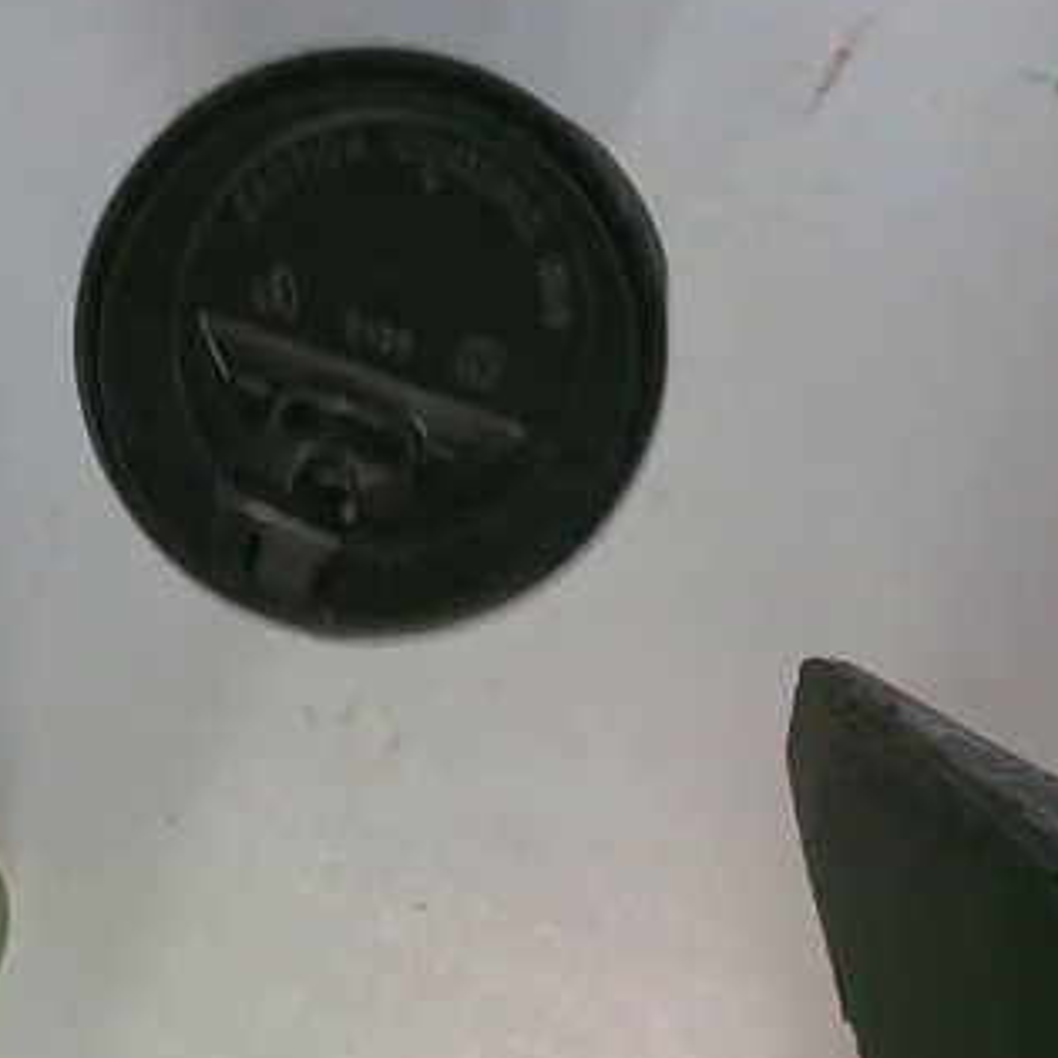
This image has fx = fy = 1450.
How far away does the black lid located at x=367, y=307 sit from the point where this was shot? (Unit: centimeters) It's about 20.9 cm away.
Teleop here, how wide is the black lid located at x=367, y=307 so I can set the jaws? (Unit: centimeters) I'd put it at 8.6 cm.
